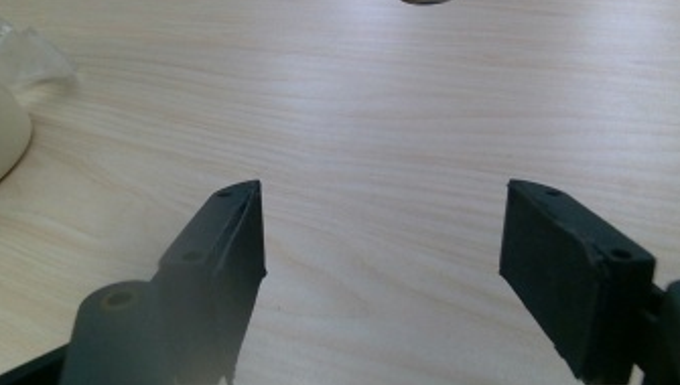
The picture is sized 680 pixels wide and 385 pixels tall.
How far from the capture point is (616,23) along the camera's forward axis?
0.27 metres

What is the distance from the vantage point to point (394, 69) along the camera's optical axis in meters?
0.27

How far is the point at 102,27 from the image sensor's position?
39.2cm

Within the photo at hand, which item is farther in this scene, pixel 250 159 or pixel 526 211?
pixel 250 159

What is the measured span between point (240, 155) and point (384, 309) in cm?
11.7

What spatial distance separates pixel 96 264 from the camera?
7.53 inches

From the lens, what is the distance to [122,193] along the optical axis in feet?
0.73

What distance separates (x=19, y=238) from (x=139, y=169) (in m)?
0.06

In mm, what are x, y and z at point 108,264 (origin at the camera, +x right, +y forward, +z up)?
(-99, 190, -31)

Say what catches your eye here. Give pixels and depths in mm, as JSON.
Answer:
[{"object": "table", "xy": [400, 94], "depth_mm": 250}]

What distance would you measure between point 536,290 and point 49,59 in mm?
344

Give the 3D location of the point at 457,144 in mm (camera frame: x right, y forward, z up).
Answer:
(57, 212, 23)

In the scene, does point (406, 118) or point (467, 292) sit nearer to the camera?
point (467, 292)

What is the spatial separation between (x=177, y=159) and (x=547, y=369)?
195mm

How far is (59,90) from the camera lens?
0.32 meters

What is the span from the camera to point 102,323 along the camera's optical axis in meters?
0.06

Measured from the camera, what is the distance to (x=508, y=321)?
0.481ft

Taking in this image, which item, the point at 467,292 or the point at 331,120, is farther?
the point at 331,120
